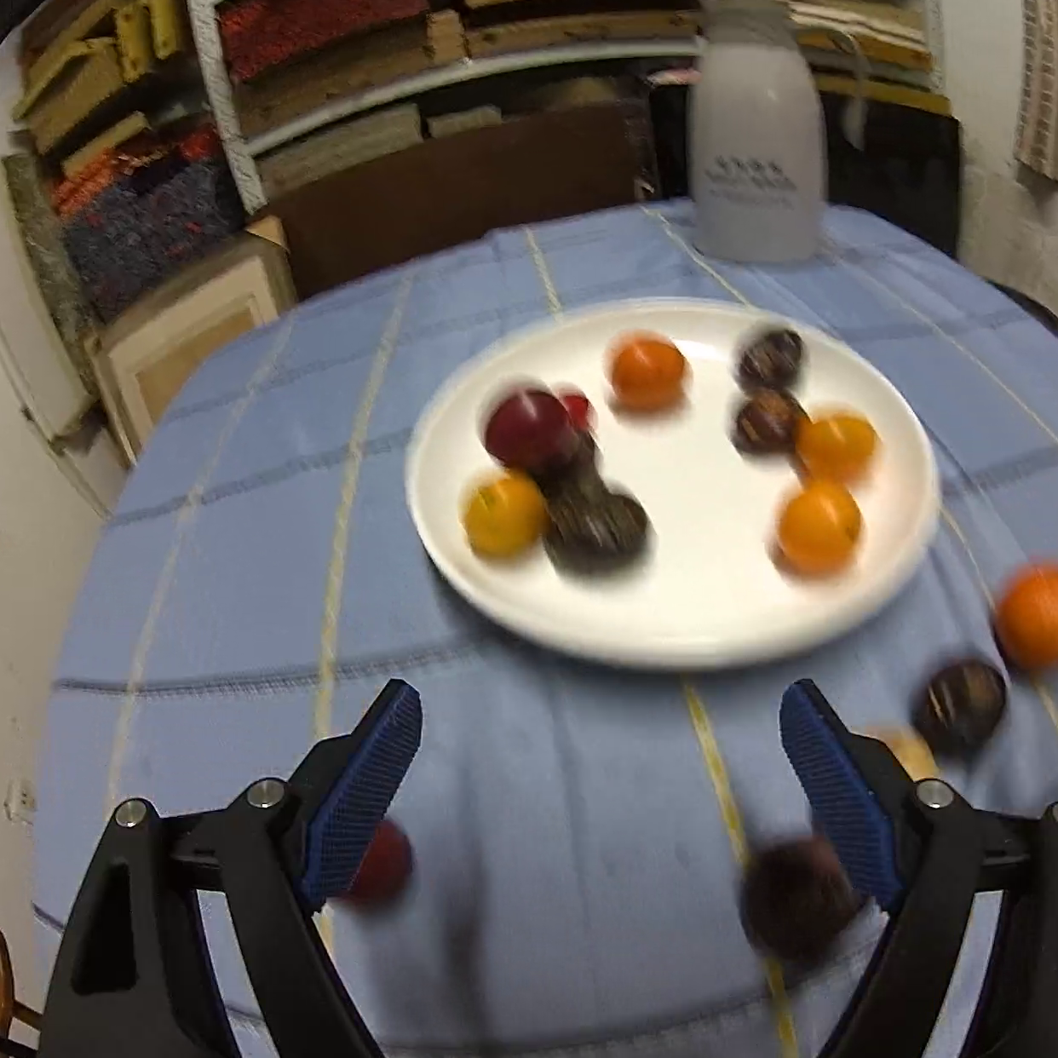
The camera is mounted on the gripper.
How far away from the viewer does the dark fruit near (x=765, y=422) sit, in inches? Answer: Looks like 9.7 in.
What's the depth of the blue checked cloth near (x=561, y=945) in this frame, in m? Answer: 0.136 m, roughly.
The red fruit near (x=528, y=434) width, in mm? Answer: Somewhere near 38 mm.
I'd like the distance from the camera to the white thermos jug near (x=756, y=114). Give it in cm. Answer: The white thermos jug near (x=756, y=114) sits about 33.2 cm away.
